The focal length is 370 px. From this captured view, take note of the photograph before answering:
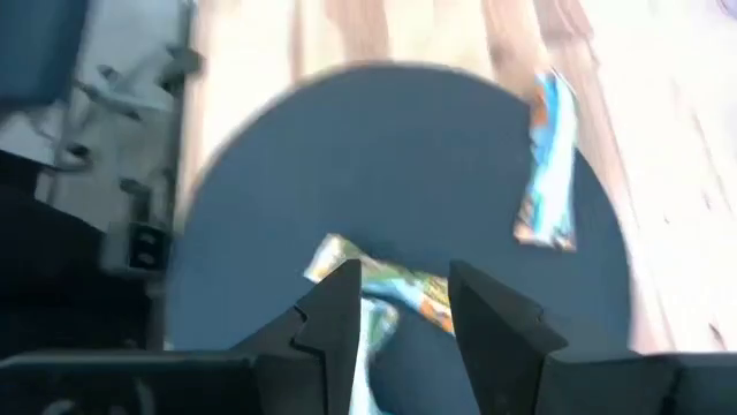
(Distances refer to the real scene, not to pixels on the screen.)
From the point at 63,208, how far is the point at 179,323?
1.66 meters

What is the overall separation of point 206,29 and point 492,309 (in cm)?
47.9

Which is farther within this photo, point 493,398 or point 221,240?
point 221,240

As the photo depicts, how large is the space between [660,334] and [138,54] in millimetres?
2035

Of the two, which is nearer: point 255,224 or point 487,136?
point 487,136

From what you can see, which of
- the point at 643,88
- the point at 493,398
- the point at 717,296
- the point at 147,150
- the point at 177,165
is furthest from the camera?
the point at 147,150

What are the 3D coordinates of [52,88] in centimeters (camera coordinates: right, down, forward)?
(-90.3, -35.0, 105.9)

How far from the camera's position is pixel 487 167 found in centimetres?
29.7

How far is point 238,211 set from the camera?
1.161 ft

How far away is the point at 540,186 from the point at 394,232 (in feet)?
0.38

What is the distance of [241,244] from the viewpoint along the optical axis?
343mm

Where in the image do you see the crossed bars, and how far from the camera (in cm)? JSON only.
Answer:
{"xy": [392, 287], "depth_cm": 27.2}

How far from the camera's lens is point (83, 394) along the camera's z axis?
0.04 meters

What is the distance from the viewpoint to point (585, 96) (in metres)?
0.29

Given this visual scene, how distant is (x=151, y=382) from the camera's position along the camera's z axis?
0.118 feet

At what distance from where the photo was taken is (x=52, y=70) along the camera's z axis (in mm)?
1051

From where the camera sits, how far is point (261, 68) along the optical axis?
1.294ft

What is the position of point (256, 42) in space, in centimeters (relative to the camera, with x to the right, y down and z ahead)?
(-12.2, -18.4, 40.7)
